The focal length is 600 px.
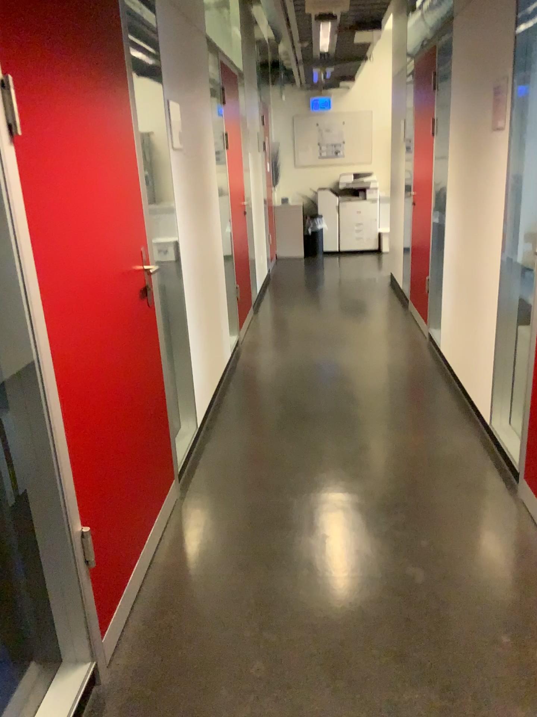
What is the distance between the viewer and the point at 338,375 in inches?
157

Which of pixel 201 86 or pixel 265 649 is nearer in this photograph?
pixel 265 649

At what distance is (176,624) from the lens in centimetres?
194

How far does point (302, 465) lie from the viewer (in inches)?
114

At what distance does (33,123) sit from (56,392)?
25.5 inches

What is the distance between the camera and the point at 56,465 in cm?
150

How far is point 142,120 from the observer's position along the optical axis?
2541mm

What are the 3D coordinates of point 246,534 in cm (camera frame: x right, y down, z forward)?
(-8, 74, 238)

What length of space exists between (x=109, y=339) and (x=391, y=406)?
2.02 meters

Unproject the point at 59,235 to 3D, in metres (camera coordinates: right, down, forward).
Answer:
(-0.54, -0.30, 1.54)

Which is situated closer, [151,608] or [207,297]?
[151,608]

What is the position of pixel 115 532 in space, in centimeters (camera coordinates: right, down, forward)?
(-49, 58, 190)

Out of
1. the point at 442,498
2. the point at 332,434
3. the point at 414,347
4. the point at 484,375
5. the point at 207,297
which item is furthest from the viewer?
the point at 414,347

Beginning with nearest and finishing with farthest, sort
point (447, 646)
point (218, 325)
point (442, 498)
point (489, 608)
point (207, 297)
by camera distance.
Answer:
point (447, 646), point (489, 608), point (442, 498), point (207, 297), point (218, 325)

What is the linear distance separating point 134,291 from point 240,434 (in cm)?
132

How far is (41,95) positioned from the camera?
1.47 m

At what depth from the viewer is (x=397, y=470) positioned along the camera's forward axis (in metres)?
2.79

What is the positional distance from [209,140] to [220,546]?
2.60 metres

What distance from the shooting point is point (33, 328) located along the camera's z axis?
4.53 feet

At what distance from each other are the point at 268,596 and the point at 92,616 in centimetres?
62

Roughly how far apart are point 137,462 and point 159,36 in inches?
73.4

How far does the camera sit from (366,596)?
6.61 feet

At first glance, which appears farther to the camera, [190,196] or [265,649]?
[190,196]
